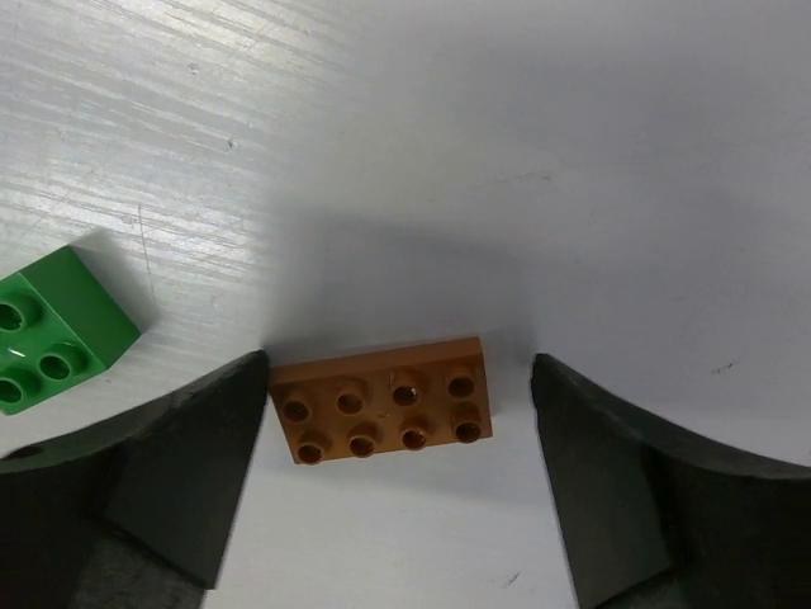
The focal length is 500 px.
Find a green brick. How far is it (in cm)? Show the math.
Position in the image: (56, 324)
Endpoints: (17, 272), (76, 383)
Size in pixels = √((76 − 17)² + (383 − 272)²) = 126 px
Physical size ≈ 3.2 cm
Depth = focal length × physical size / size in pixels = 500 × 3.2 / 126 = 12.7 cm
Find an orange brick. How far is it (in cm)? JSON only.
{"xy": [380, 412], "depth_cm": 15.0}
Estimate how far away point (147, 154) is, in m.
0.124
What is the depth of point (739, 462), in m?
0.068
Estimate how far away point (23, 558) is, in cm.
6.2
